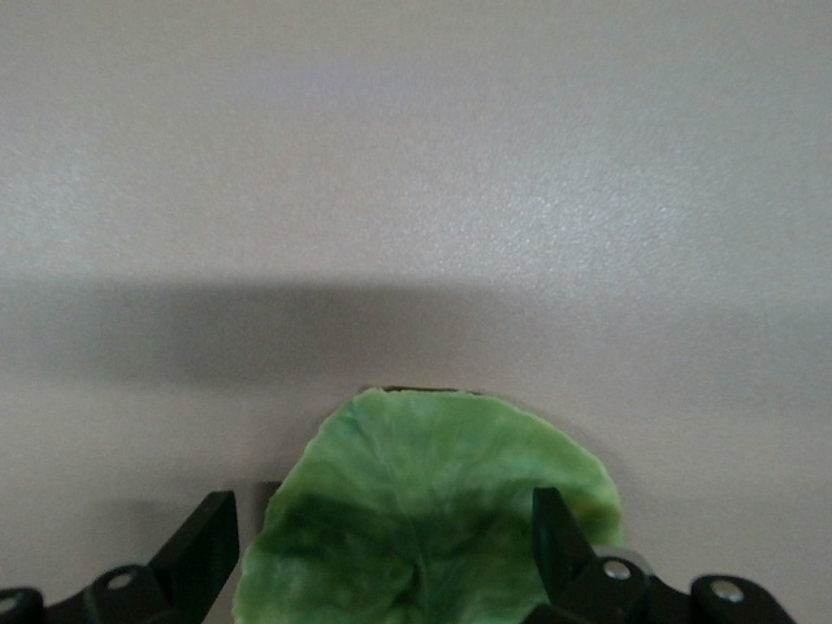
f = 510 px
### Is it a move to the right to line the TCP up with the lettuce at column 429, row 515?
Yes

